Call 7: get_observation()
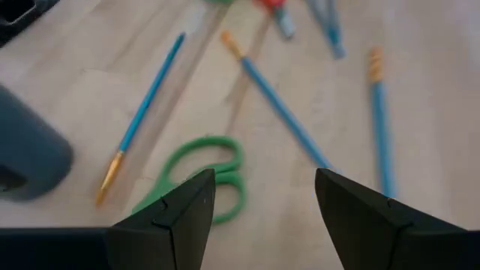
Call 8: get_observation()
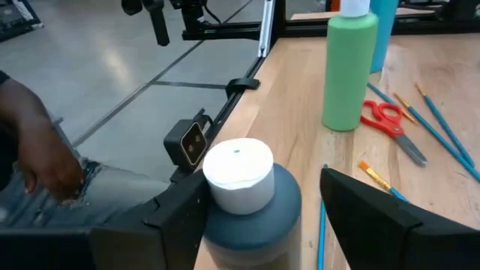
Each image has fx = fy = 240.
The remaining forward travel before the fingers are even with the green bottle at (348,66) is 0.178 metres.
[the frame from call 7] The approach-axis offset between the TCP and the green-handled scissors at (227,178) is 0.037 metres.
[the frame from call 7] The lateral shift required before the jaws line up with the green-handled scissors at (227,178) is 0.019 metres left.
